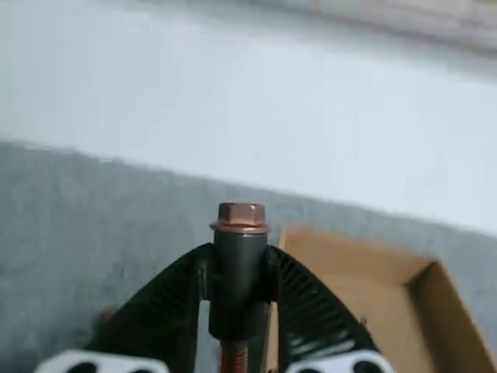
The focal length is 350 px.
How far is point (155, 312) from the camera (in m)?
0.086
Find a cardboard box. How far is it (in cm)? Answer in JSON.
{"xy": [420, 324], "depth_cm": 31.3}
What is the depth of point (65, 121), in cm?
45.3
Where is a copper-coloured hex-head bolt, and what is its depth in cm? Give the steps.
Location: (237, 217)
Opposite edges: (218, 218), (265, 218)
Size in the image = 265 - 218 = 47 px
Actual size ~ 1.6 cm
Distance = focal length * actual size / size in the image = 350 * 1.6 / 47 = 11.9 cm
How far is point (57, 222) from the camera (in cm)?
34.7
